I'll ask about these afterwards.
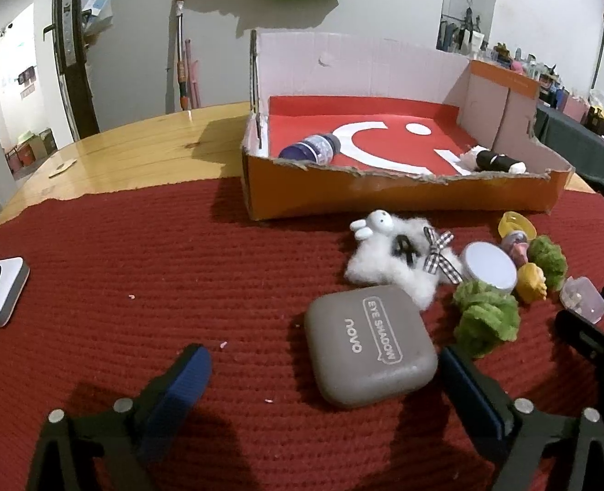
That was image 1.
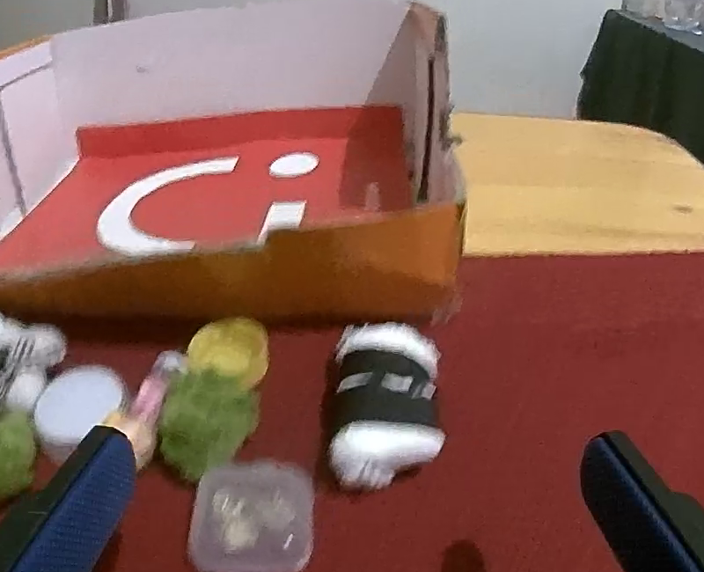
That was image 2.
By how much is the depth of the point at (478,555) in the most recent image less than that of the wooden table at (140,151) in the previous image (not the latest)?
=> 15.8 centimeters
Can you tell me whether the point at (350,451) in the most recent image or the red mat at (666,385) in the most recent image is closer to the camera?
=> the point at (350,451) in the most recent image
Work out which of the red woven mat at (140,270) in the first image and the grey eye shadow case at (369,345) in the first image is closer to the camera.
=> the grey eye shadow case
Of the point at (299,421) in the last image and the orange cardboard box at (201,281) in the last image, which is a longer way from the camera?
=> the orange cardboard box at (201,281) in the last image
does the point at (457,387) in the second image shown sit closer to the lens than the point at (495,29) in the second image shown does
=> yes
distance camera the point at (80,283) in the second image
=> about 22.0 centimeters
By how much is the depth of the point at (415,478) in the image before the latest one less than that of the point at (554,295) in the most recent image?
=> 16.5 centimeters
